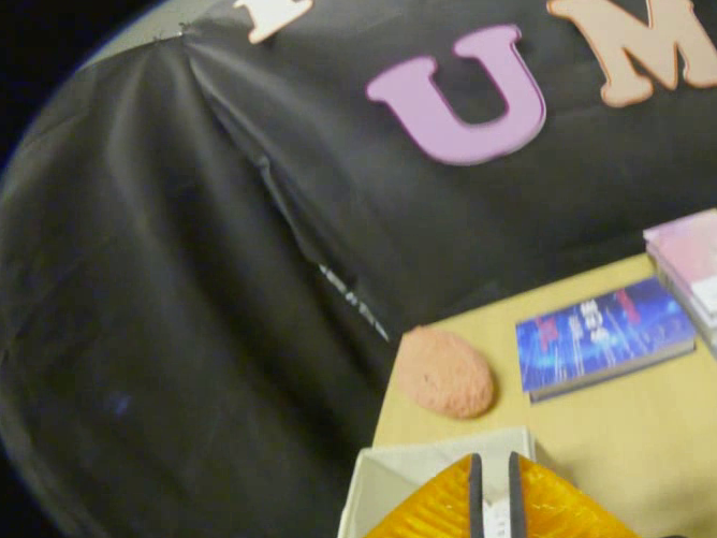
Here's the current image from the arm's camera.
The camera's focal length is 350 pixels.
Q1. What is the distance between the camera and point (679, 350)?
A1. 306 millimeters

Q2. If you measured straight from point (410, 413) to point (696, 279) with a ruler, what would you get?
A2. 533 millimeters

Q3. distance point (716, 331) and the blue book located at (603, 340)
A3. 169 millimeters

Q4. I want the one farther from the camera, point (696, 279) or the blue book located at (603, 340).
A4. The blue book located at (603, 340)

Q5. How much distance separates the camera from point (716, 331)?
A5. 253 millimeters

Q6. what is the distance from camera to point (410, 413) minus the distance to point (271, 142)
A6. -203 millimeters

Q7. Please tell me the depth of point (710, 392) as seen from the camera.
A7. 236 millimeters

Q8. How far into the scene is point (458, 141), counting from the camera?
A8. 645 millimeters

